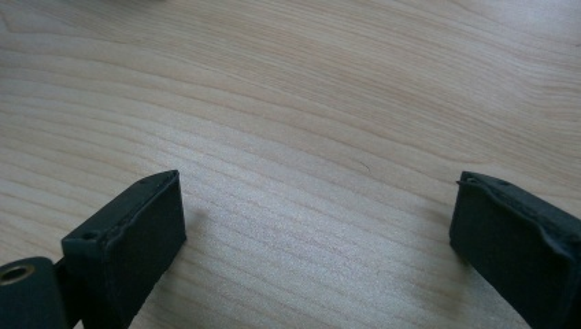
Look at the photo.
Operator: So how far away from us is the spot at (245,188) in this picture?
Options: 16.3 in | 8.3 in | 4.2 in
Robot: 4.2 in
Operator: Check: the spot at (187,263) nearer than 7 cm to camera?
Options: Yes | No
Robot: No
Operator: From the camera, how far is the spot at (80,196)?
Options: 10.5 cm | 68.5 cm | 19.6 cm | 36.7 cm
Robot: 10.5 cm
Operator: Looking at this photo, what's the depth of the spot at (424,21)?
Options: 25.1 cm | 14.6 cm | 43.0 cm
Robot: 14.6 cm
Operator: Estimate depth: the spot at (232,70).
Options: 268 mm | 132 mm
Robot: 132 mm
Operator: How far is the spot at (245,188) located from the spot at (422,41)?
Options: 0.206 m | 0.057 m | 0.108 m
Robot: 0.108 m
